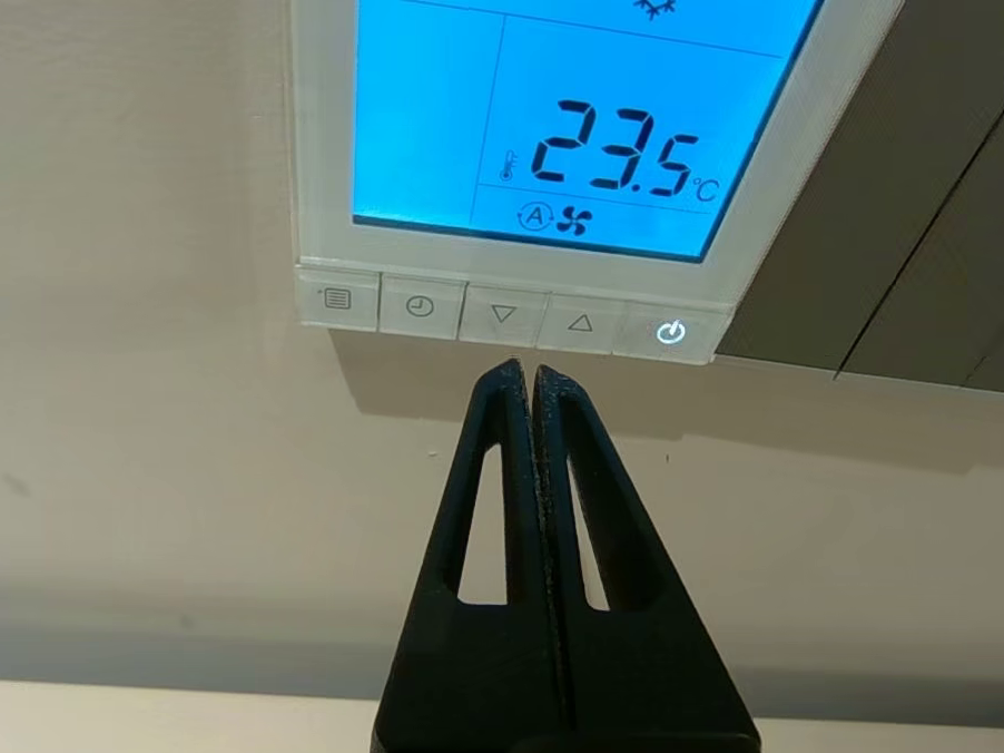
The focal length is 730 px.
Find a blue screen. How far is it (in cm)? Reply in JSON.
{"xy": [574, 111], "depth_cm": 11.6}
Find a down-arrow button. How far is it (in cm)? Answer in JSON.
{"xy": [502, 315], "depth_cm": 14.5}
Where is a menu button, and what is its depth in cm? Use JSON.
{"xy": [335, 300], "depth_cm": 14.2}
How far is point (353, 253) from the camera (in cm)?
13.5
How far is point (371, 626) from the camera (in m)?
0.281
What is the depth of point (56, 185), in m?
0.143
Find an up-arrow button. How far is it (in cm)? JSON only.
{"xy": [580, 324], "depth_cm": 14.7}
